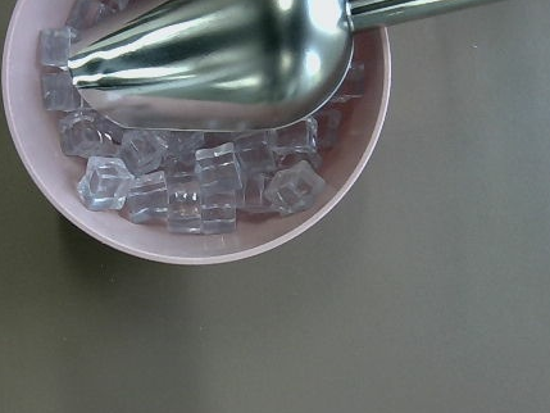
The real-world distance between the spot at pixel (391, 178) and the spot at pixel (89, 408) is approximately 25cm.
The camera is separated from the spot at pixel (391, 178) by 40cm.
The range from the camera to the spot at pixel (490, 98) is 41cm.
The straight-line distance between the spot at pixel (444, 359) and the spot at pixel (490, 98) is 18cm.
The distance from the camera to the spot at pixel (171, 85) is 30cm.
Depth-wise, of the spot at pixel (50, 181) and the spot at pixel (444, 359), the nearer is the spot at pixel (50, 181).
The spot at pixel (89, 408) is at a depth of 38cm.
